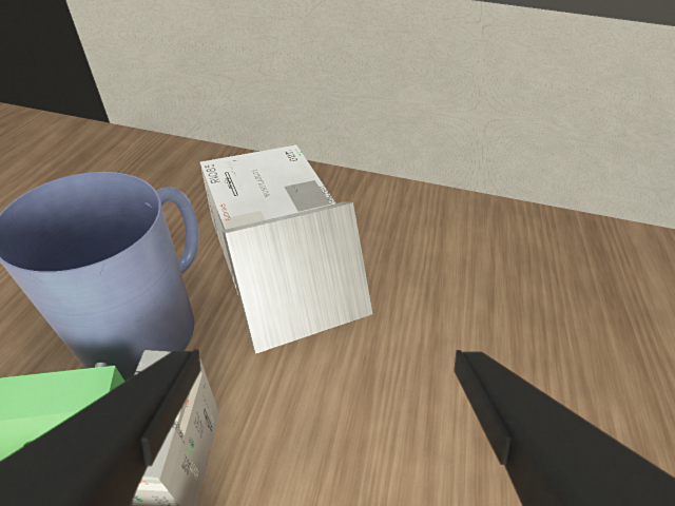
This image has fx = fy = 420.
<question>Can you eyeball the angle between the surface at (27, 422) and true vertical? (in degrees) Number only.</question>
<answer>2</answer>
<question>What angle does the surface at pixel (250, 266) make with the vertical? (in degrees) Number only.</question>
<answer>35</answer>
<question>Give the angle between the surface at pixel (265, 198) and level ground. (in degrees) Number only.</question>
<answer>0</answer>
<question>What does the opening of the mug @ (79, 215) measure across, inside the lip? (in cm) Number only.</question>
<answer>8.6</answer>
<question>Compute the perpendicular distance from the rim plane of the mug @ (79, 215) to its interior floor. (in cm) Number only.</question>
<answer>11.6</answer>
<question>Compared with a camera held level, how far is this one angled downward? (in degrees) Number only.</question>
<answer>45</answer>
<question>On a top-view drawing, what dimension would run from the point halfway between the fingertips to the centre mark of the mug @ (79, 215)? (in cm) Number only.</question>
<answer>18.9</answer>
